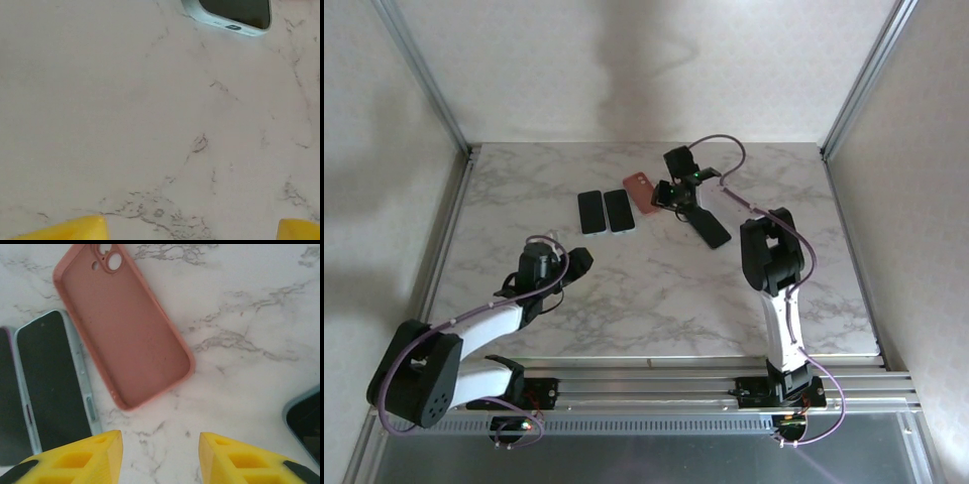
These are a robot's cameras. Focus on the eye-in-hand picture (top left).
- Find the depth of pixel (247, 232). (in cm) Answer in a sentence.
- The estimated depth of pixel (247, 232) from the camera is 22.2 centimeters.
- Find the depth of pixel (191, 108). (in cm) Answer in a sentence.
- The estimated depth of pixel (191, 108) from the camera is 20.8 centimeters.
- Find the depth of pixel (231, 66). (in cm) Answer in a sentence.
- The estimated depth of pixel (231, 66) from the camera is 23.4 centimeters.
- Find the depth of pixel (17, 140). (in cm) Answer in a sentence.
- The estimated depth of pixel (17, 140) from the camera is 14.7 centimeters.
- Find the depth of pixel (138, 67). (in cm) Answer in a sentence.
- The estimated depth of pixel (138, 67) from the camera is 18.8 centimeters.
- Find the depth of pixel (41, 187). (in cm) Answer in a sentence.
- The estimated depth of pixel (41, 187) from the camera is 15.1 centimeters.
